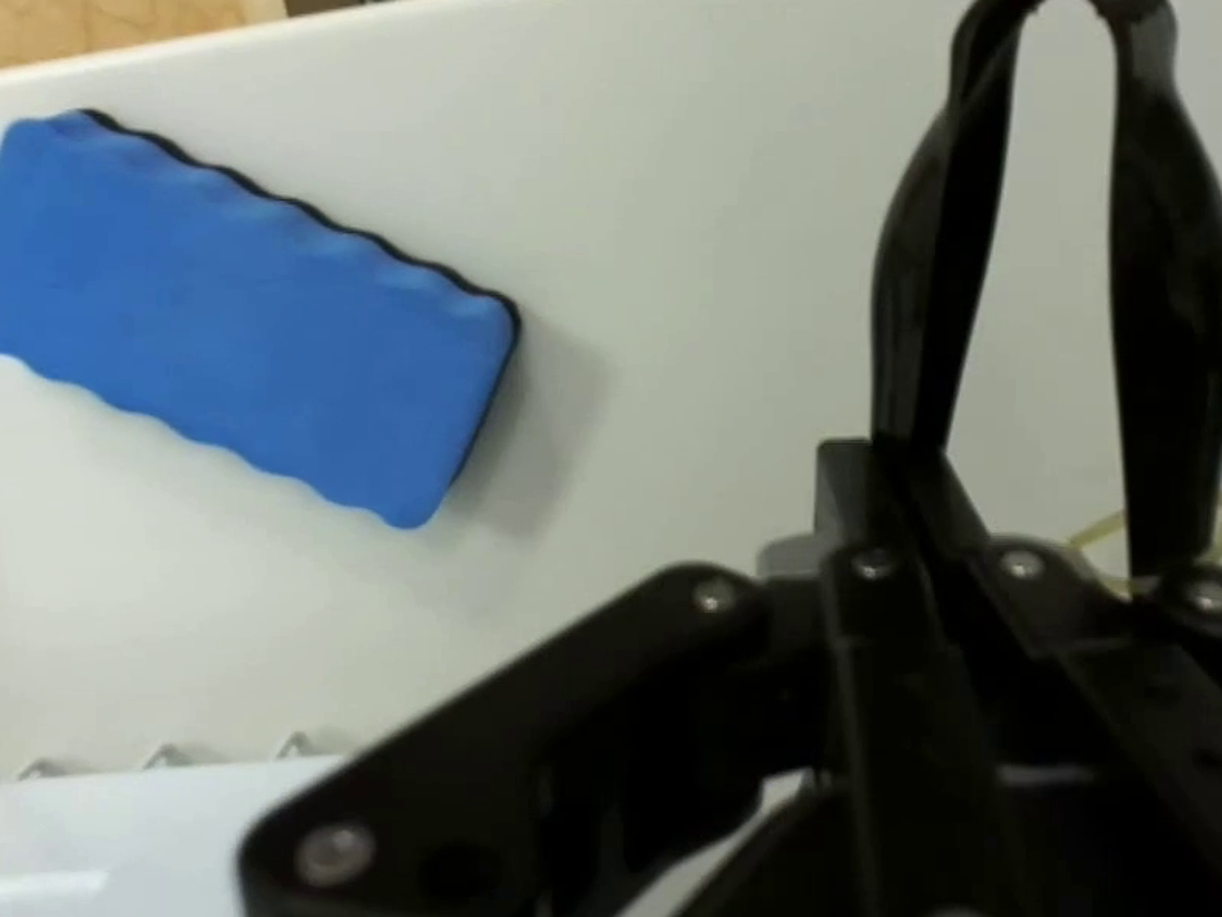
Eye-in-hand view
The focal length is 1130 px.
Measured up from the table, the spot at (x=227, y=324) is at 2 cm.
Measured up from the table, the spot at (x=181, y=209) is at 2 cm.
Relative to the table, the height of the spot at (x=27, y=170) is 2 cm.
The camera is 23 cm above the table.
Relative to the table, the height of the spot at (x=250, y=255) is 2 cm.
